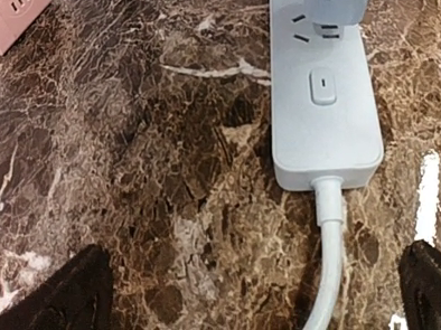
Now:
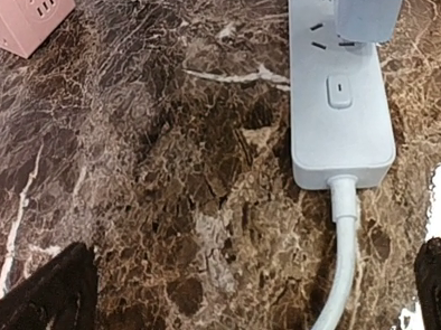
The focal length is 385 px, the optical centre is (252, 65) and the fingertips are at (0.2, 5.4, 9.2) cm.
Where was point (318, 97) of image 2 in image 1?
[301, 93]
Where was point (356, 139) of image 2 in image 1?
[341, 137]
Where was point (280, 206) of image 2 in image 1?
[262, 208]
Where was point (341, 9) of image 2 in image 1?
out of view
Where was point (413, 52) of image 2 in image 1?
[401, 43]
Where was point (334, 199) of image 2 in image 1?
[318, 202]
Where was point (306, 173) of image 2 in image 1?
[288, 175]
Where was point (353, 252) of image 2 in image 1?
[339, 257]
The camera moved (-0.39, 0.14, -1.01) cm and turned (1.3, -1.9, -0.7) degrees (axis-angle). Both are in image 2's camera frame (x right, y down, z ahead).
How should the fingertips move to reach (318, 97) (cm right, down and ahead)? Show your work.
Same point in image 1: (301, 93)
Lens distortion: small
Without the rotation = (301, 93) rotated by (-1.3, 1.9, 0.7) degrees = (314, 103)
Parallax in y = 103 - 97 = 6 px, too small to triangulate
Depth ≈ 16.9 cm
Right of the camera = (x - centre x) * depth / focal length = (318 - 252) * 16.9 / 385 = 2.9 cm
Down from the camera = (y - centre y) * depth / focal length = (97 - 65) * 16.9 / 385 = 1.4 cm
From the fingertips = (right, down, depth) - fingertips = (2.9, 1.4, 16.9) - (0.2, 5.4, 9.2) = (2.7, -4.0, 7.7) cm
Would closing now pinch that exact spot? no
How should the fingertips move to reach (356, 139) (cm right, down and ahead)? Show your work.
Same point in image 1: (341, 137)
Lens distortion: too large to triangulate
Depth ≈ 15.3 cm
Right of the camera ≈ 4.3 cm
Down from the camera ≈ 3.1 cm
From the fingertips = (right, down, depth) - fingertips = (4.3, 3.1, 15.3) - (0.2, 5.4, 9.2) = (4.1, -2.3, 6.1) cm
Would closing now pinch that exact spot? no
